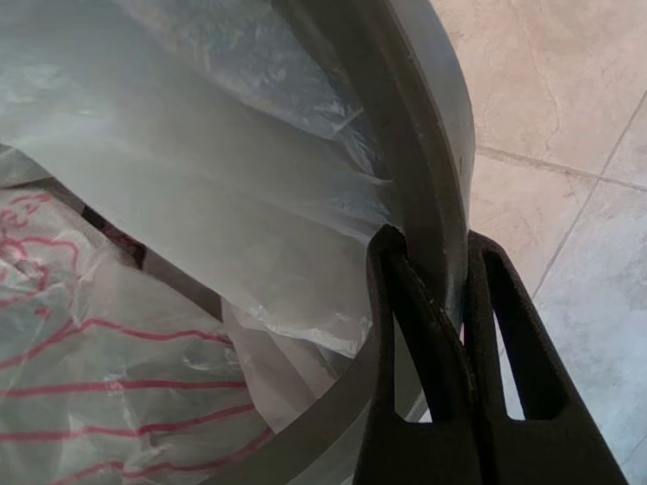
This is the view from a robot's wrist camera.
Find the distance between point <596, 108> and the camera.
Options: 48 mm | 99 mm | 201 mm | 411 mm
411 mm
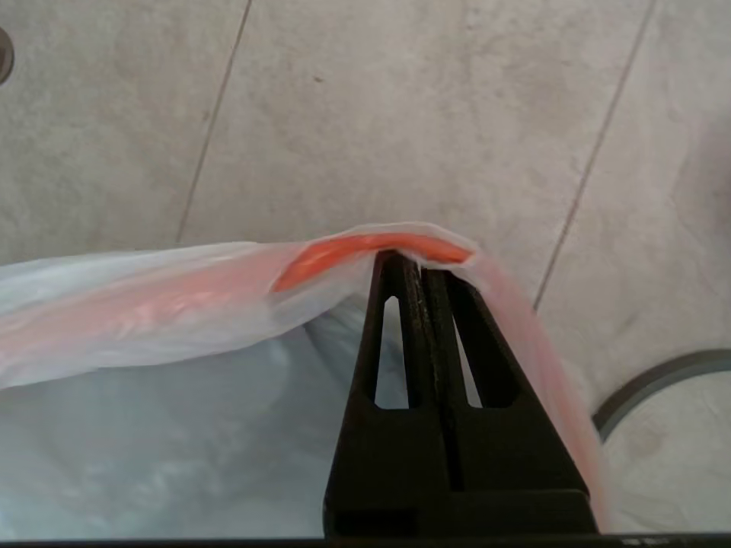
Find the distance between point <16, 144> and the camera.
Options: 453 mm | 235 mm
453 mm
